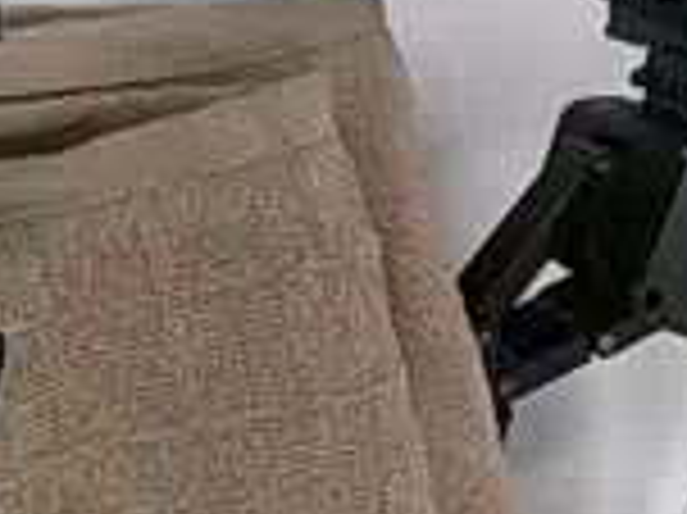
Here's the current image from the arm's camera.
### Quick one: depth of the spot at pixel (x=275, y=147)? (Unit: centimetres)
Looks like 25.1 centimetres.

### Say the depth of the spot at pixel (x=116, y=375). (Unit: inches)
Depth: 9.3 inches.

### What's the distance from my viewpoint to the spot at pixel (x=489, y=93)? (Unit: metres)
I'd estimate 0.349 metres.

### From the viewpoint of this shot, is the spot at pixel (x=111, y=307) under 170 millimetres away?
Nope

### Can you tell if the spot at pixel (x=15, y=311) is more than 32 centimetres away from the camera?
Nope

